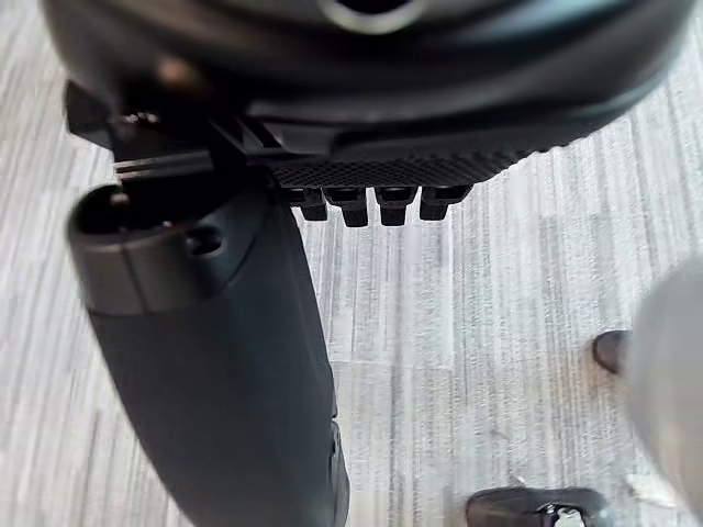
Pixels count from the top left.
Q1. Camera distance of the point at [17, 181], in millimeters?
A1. The point at [17, 181] sits 1252 millimeters from the camera.

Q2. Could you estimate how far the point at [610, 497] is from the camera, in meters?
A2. From the viewpoint of this photo, the point at [610, 497] is 0.456 meters away.

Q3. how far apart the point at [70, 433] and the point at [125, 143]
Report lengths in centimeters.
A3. The point at [70, 433] and the point at [125, 143] sit about 108.0 centimeters from each other.

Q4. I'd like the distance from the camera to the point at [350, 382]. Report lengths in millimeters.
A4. The point at [350, 382] sits 604 millimeters from the camera.

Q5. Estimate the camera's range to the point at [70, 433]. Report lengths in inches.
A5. Looking through the camera, the point at [70, 433] is about 30.9 inches away.

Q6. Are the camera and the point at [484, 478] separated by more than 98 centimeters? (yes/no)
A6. no

